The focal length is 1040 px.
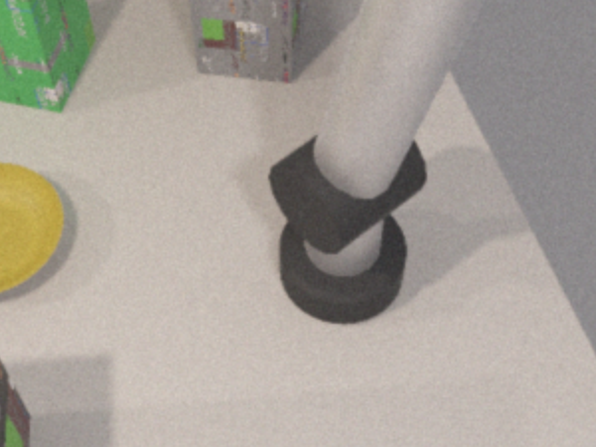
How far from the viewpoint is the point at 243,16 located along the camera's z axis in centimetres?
72.5

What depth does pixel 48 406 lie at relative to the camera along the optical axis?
636mm

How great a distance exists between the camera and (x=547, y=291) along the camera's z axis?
2.238ft

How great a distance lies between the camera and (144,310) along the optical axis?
2.207 feet
